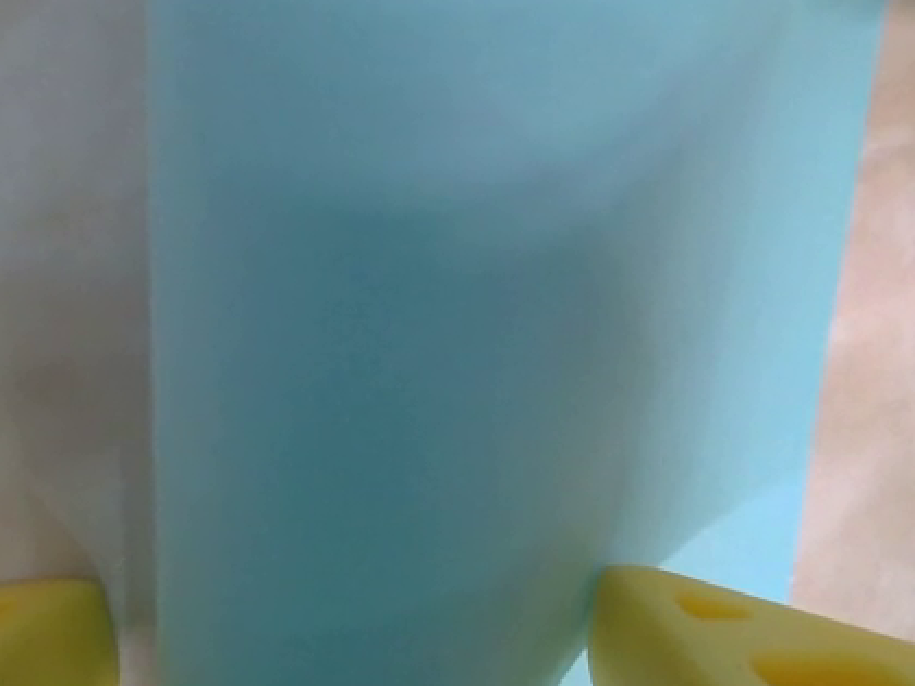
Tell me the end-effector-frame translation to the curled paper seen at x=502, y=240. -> 16 millimetres right / 38 millimetres up / 11 millimetres forward
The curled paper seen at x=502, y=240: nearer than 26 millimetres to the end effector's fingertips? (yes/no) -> No
